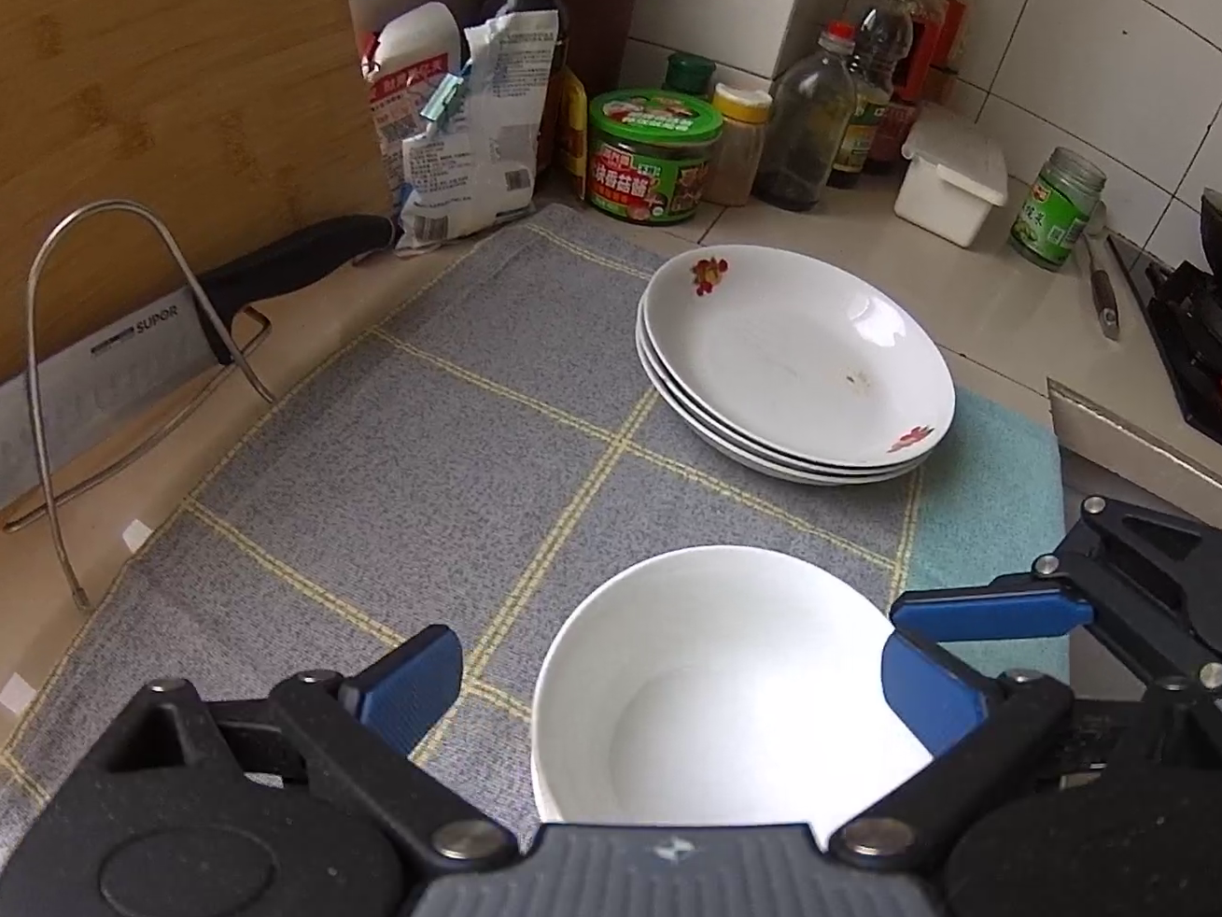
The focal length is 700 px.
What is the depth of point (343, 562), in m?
0.272
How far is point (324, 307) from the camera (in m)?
0.372
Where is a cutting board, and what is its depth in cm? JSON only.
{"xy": [165, 72], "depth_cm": 20.4}
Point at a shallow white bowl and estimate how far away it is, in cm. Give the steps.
Location: (793, 349)
Opposite edges: (648, 284), (947, 426)
Size in pixels = sqrt((947 - 648)^2 + (426 - 284)^2) = 331 px
True size ≈ 17.9 cm
Distance = focal length * true size / size in pixels = 700 * 17.9 / 331 = 37.9 cm
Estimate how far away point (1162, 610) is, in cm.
14.7
